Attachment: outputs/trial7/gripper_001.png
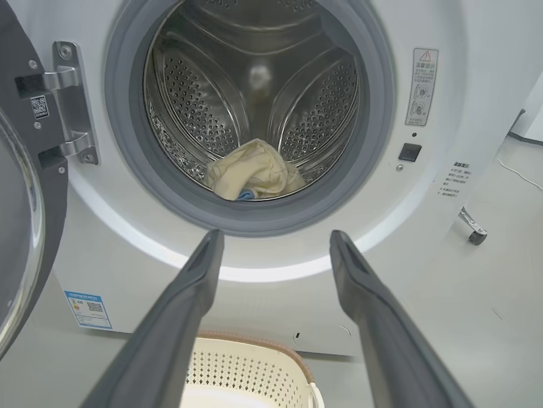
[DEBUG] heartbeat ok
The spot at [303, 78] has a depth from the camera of 24.6 in.
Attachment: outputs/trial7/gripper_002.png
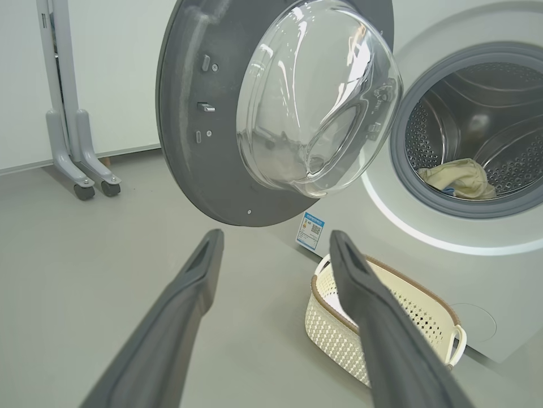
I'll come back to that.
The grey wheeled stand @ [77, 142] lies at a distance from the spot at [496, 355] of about 55.4 in.
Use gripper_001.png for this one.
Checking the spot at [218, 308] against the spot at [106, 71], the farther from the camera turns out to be the spot at [218, 308].
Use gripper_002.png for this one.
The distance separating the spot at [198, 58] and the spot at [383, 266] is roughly 24.2 in.
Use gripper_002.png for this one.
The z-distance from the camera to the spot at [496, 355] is 24.5 in.
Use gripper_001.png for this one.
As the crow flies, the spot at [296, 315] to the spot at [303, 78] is 19.9 in.
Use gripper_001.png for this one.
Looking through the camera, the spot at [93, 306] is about 19.7 in away.
